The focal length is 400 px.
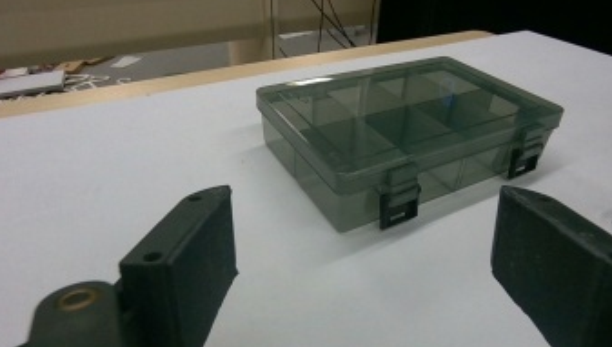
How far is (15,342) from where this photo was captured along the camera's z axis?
0.181 metres

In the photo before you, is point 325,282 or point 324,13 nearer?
point 325,282

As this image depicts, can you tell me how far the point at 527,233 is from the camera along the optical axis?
0.085 meters

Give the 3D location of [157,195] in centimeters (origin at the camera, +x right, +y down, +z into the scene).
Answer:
(-10.0, 1.5, 27.3)

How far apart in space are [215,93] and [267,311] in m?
0.280

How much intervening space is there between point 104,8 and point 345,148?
1.507 m

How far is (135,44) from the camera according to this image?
155.6 centimetres

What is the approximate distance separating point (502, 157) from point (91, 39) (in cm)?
157.5

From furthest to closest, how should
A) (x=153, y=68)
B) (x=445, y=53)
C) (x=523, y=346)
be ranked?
(x=153, y=68) > (x=445, y=53) > (x=523, y=346)

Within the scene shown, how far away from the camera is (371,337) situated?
181 millimetres

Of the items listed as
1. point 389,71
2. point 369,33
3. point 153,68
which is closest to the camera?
point 389,71

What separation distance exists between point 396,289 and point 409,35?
4.866 feet

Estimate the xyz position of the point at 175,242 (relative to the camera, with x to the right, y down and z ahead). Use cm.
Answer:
(-2.4, 1.3, 7.3)

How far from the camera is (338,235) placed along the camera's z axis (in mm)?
239

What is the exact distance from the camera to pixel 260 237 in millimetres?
239

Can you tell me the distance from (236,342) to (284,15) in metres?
1.733

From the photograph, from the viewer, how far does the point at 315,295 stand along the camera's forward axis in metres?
0.202

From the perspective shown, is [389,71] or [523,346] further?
[389,71]

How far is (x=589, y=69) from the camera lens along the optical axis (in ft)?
1.676

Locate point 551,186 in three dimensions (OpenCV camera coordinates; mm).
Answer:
(185, 10, 283)

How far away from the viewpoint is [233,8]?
1645 mm

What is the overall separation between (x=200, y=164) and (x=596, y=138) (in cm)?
35.1

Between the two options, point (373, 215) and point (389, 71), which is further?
point (389, 71)
